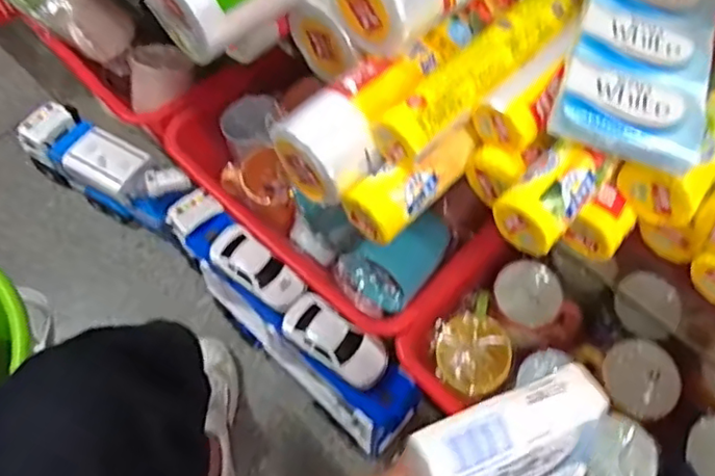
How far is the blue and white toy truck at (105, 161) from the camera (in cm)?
102.1
